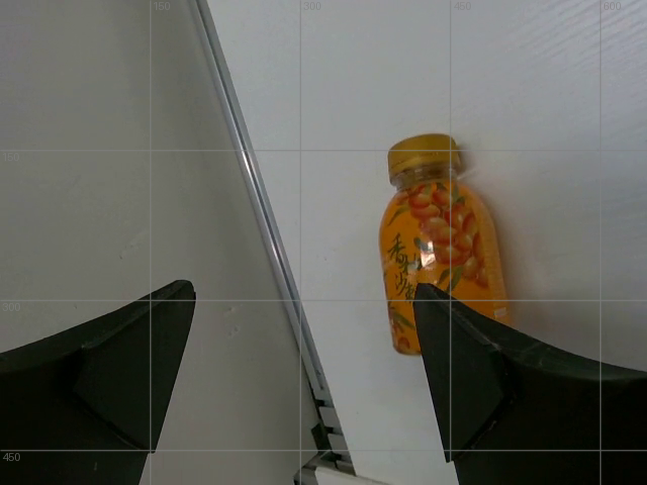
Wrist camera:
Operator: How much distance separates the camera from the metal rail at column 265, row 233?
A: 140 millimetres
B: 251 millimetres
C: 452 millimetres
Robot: C
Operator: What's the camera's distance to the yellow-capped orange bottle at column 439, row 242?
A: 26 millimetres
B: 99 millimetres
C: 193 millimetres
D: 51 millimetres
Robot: C
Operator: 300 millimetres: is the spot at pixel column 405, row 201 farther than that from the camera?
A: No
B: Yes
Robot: A
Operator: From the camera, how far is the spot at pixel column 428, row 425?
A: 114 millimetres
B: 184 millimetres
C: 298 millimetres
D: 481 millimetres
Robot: C
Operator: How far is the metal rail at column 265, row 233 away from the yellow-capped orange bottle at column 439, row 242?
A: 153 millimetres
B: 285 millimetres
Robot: B
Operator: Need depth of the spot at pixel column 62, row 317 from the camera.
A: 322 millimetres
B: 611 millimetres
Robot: A
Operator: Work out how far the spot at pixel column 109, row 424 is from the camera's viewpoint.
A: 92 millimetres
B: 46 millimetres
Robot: A
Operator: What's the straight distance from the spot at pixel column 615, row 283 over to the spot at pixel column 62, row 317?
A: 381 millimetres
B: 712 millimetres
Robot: A
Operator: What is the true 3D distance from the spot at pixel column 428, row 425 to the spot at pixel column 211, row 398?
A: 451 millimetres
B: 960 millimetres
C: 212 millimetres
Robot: C
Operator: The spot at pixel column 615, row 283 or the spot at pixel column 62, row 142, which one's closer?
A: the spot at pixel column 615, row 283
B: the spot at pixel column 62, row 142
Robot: A
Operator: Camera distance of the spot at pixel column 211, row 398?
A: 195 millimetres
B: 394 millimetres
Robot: B
